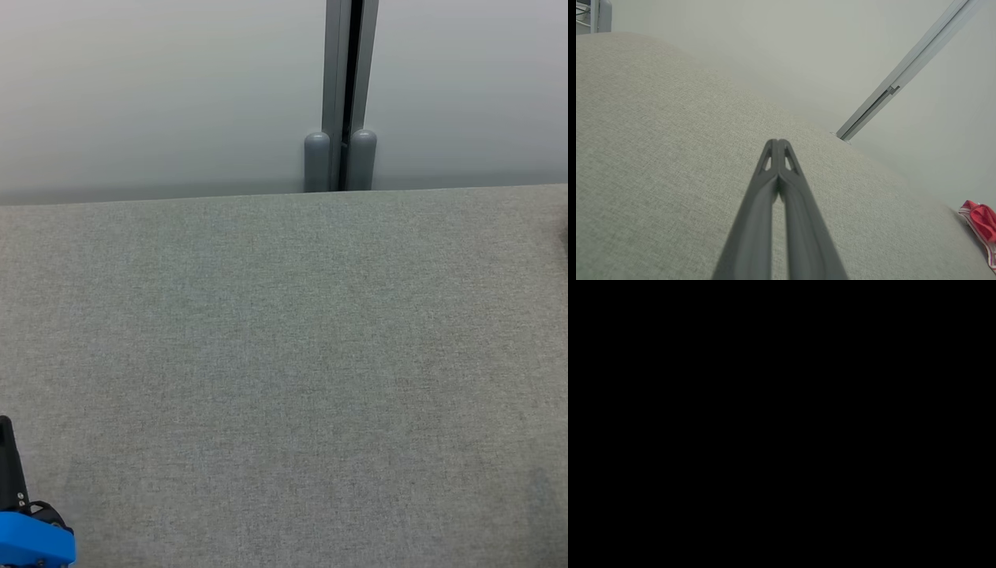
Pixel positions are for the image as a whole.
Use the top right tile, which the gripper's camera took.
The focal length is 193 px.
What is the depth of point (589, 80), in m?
0.23
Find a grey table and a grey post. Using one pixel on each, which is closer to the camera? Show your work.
Grey table: at (629, 153), depth ~ 18.4 cm
Grey post: at (910, 63), depth ~ 61.3 cm
Comparison: 18.4 < 61.3
Answer: grey table
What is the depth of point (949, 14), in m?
0.53
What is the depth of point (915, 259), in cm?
26.4
